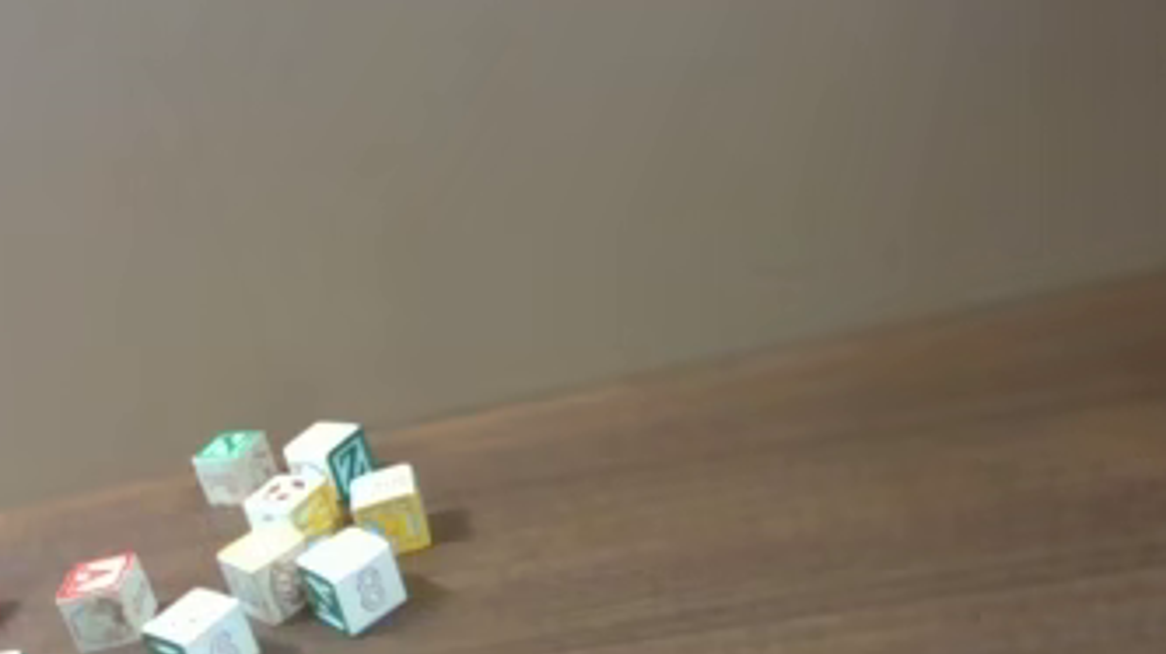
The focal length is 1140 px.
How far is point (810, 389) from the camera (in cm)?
56.5
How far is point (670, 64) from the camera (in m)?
0.561
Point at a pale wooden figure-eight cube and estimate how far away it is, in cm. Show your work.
Pixel: (106, 603)
Edge pixels: (66, 624), (147, 583)
Apparent size = √((147 − 66)² + (624 − 583)²) = 91 px
Physical size ≈ 3.9 cm
Depth = focal length × physical size ÷ apparent size = 1140 × 3.9 ÷ 91 = 48.9 cm
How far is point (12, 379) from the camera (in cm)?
64.8
